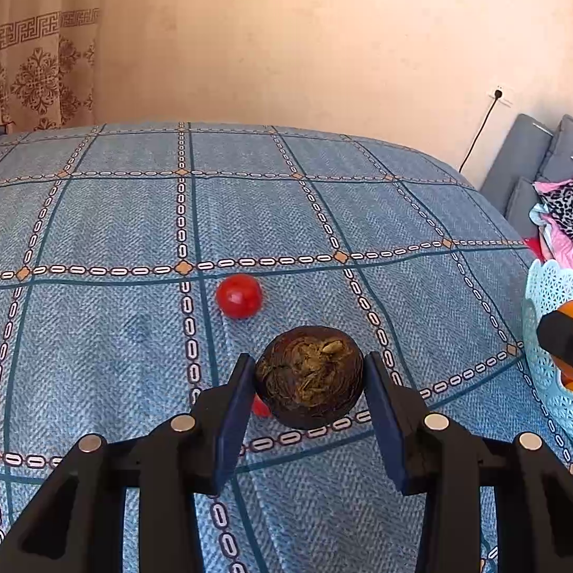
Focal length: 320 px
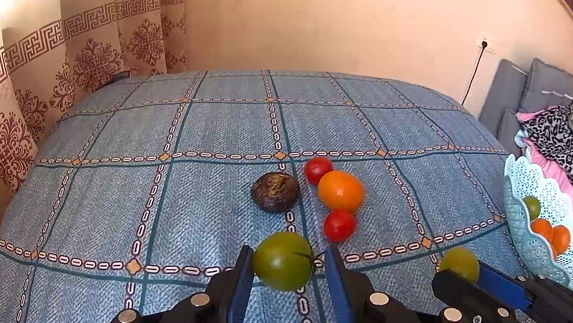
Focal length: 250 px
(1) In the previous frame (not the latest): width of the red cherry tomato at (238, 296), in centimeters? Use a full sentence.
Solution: In reality, the red cherry tomato at (238, 296) is 3.0 cm wide.
